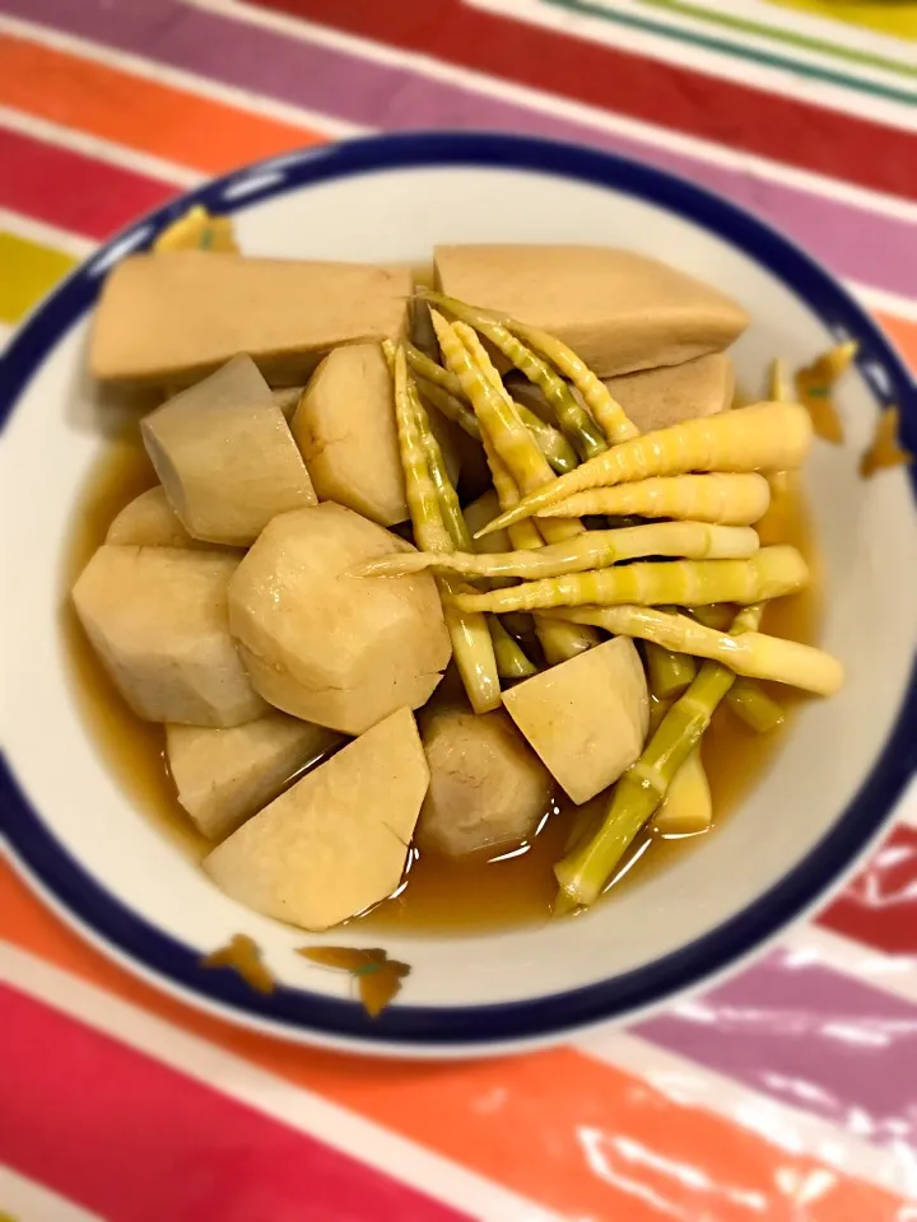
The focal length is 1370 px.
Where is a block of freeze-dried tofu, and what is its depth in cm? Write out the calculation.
Location: (237, 315)
Edge pixels: (94, 327), (408, 297)
Apparent span = sqrt((408 - 94)^2 + (327 - 297)^2) = 315 px
Real span: about 7.2 cm
Distance from the camera = focal length * real span / apparent span = 1370 * 7.2 / 315 = 31.3 cm
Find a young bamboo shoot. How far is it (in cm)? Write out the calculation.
Location: (656, 584)
Edge pixels: (457, 602), (806, 572)
Apparent span = sqrt((806 - 457)^2 + (602 - 572)^2) = 350 px
Real span: about 7.5 cm
Distance from the camera = focal length * real span / apparent span = 1370 * 7.5 / 350 = 29.4 cm
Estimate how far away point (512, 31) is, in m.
0.390
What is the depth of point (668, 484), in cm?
29.3
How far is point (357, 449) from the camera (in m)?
0.301
